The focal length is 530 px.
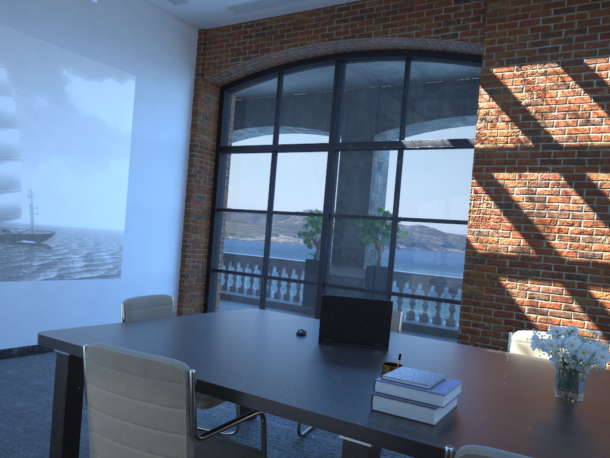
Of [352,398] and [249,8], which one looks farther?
[249,8]

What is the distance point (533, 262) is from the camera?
15.4ft

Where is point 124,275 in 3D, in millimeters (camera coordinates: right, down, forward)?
(-2124, 296, 6223)

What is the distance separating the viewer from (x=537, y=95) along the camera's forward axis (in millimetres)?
4711

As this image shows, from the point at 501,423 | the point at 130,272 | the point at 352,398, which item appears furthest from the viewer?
the point at 130,272

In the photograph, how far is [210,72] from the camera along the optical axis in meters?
6.82

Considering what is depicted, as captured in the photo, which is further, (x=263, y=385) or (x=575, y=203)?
(x=575, y=203)

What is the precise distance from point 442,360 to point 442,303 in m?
2.93

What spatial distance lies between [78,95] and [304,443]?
4249mm

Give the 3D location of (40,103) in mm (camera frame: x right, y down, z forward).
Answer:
(-2599, -1441, 5194)

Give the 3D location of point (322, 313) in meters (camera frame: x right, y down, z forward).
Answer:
(0.10, 0.35, 2.92)

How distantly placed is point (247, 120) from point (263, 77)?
584mm

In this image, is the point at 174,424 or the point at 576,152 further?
the point at 576,152

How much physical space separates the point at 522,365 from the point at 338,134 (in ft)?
13.5

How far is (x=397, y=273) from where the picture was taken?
5883 mm

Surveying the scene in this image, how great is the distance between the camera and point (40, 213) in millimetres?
5279

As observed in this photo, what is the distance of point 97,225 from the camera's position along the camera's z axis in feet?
19.2

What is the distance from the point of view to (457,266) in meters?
5.53

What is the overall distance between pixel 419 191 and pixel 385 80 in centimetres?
136

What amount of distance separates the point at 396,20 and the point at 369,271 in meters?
2.70

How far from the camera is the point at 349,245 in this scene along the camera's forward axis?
620 centimetres

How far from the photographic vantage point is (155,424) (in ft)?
6.27

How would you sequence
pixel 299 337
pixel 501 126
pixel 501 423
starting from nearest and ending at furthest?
pixel 501 423 → pixel 299 337 → pixel 501 126
